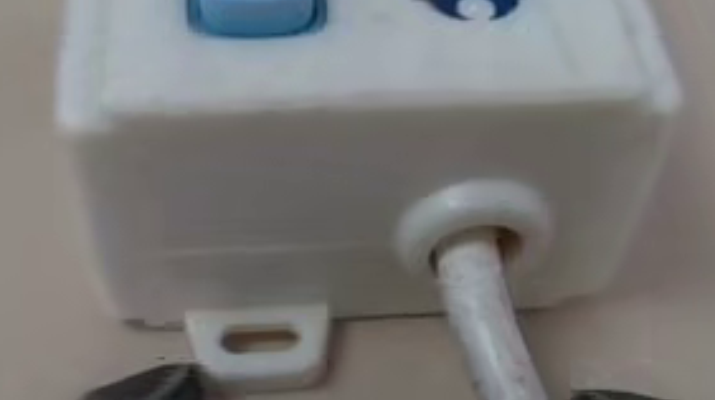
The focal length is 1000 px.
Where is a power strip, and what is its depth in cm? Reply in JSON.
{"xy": [363, 34], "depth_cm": 9.5}
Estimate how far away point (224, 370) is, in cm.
10.7
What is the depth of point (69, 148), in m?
0.092
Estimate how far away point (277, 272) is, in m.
0.105
